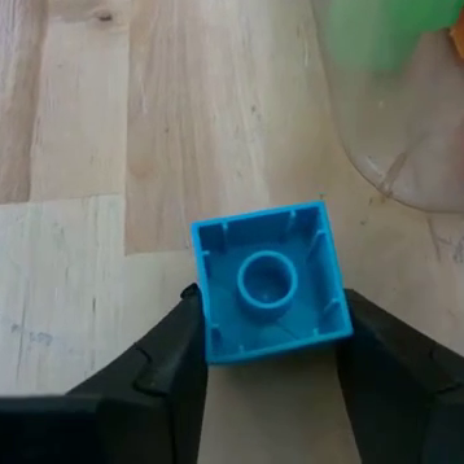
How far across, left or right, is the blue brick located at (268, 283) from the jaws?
0.2 cm left or so.
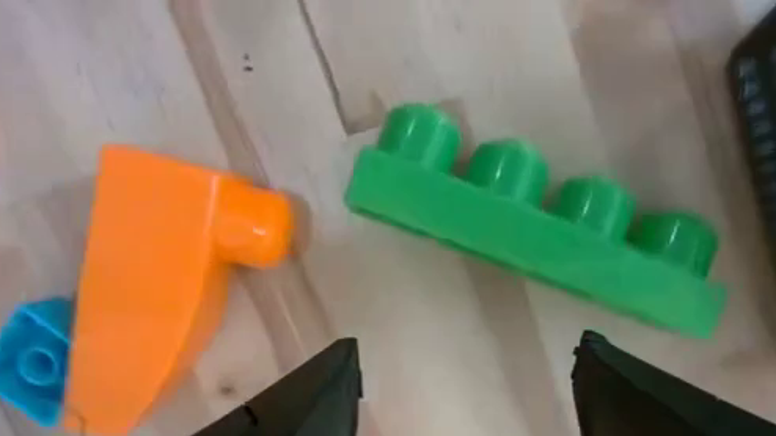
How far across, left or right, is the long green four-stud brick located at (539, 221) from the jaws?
2.5 cm right or so.
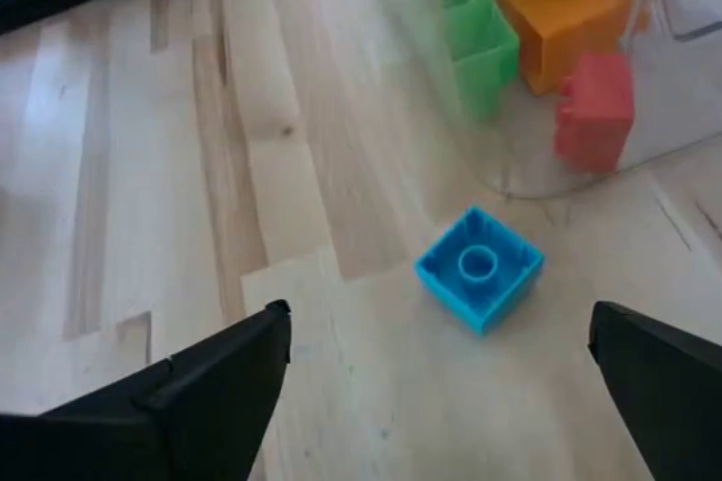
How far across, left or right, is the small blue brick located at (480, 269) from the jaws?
1.7 cm right or so.
